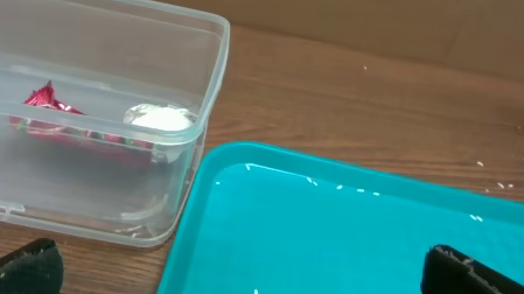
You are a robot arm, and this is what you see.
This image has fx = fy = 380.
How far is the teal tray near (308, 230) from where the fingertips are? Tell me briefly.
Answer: About 221 millimetres straight-line.
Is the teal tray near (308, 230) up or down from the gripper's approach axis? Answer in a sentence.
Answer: It's down.
